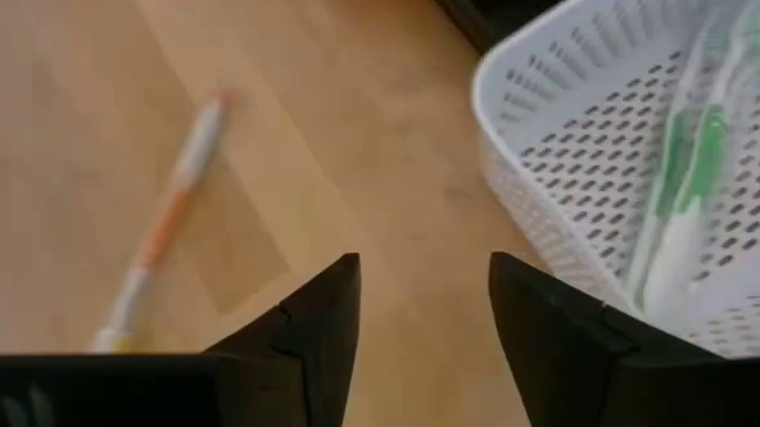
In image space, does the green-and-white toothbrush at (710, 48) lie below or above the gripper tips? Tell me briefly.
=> The green-and-white toothbrush at (710, 48) appears above the gripper tips in the image.
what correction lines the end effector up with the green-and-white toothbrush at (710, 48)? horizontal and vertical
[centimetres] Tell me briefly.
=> Go 16.7 cm to the right and 5.4 cm up.
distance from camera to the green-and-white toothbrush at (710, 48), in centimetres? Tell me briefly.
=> Depth: 22.4 cm.
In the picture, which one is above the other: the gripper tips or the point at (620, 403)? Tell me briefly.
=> The gripper tips appear above the point at (620, 403) in the picture.
